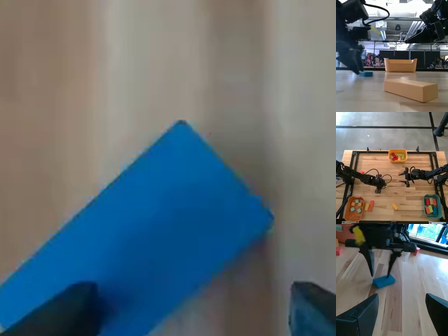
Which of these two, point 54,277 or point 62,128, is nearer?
point 54,277

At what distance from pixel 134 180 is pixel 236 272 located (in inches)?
1.27

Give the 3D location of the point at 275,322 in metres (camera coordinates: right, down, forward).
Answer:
(0.024, 0.035, 0.114)

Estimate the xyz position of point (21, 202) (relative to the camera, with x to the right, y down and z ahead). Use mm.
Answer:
(-37, 9, 127)

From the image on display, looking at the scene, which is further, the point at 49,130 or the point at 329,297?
the point at 49,130

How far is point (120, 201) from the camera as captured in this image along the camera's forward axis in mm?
109

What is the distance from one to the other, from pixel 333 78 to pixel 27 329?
0.291ft

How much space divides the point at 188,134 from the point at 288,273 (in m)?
0.039

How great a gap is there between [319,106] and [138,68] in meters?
0.045

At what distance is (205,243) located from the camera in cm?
10.6

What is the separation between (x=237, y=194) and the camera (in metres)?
0.107

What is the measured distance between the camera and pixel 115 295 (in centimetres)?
10.6

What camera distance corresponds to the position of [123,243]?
10.8 centimetres

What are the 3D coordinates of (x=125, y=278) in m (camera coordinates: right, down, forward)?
(-0.009, 0.023, 0.107)

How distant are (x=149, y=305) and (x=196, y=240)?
0.055 ft

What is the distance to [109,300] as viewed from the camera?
0.106 meters

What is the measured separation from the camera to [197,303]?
0.384 ft

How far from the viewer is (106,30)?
0.133m

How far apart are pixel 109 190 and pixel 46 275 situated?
0.076ft

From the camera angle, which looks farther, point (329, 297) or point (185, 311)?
point (185, 311)

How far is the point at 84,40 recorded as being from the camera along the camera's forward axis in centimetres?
13.3
